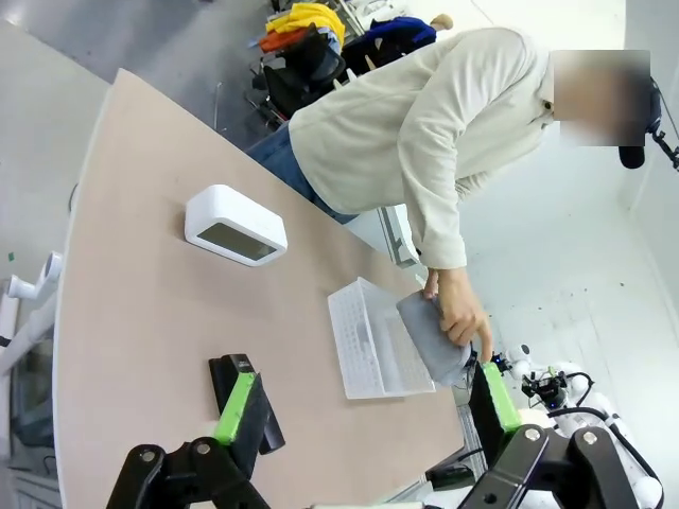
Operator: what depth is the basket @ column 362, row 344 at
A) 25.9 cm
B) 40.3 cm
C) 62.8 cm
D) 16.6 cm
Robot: C
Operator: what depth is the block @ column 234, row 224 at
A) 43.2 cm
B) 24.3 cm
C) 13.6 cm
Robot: A
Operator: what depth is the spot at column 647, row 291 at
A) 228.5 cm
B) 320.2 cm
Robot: A
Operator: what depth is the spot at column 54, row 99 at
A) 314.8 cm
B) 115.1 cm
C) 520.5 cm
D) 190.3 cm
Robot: B
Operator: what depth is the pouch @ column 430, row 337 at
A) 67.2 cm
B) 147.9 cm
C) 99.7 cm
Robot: A
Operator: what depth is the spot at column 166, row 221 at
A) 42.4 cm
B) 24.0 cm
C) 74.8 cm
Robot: A
